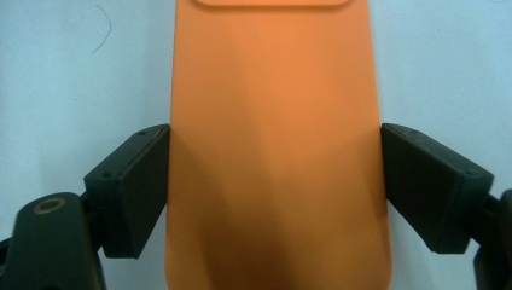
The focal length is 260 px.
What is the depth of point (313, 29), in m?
0.091
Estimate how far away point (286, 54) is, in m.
0.090
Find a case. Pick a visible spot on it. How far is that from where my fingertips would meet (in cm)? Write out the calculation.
Where the fingertips would meet: at (276, 160), depth ≈ 11.2 cm
Case: at (274, 150), depth ≈ 8.4 cm
Ahead = object depth − fingertip depth = 8.4 − 11.2 = -2.8 cm
Right of the fingertips ≈ -0.3 cm
Down from the fingertips ≈ -0.5 cm
Total distance = √(ahead² + right² + down²) = √((-2.8)² + (-0.3)² + (-0.5)²) = 2.9 cm
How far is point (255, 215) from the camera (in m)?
0.082
